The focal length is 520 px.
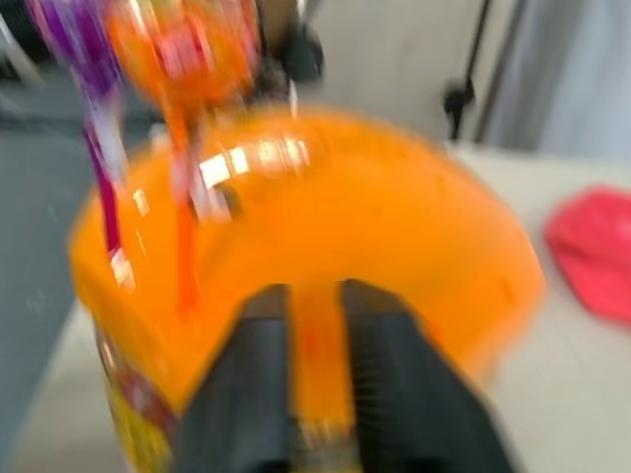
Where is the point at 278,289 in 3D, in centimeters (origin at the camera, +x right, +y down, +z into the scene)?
(-0.6, 0.9, 8.9)

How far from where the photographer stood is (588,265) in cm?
49.6

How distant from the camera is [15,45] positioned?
0.971 ft

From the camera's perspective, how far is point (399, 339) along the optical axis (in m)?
0.07

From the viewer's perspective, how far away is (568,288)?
0.49 meters

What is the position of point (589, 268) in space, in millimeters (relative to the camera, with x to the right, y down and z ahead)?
(258, 30, 495)

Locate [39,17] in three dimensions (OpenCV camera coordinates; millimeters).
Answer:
(-52, -41, 96)

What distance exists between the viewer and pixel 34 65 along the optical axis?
0.30 metres

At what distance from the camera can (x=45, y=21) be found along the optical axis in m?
0.10

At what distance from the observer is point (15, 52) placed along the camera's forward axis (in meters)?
0.30

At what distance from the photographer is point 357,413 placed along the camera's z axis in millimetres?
73

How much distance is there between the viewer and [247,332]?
0.248 ft
